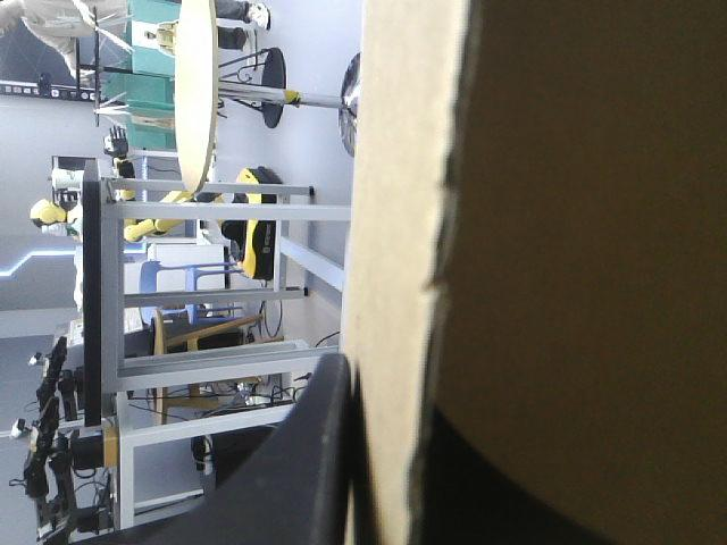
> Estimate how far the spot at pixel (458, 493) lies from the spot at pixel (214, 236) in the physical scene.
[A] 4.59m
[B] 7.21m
A
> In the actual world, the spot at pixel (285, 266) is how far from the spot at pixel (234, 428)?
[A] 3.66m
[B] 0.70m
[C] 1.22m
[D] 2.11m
C
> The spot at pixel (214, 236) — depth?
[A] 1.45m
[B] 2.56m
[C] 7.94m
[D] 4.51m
D
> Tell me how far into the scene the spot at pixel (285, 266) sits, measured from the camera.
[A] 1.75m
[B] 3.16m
B
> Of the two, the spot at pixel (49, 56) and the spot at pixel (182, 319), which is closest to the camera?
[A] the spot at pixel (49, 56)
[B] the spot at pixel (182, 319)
B
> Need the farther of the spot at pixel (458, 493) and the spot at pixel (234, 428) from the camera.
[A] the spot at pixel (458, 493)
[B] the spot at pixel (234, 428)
B
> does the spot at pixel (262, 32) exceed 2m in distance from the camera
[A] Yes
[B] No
A
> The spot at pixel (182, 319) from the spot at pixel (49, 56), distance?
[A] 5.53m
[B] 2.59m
B
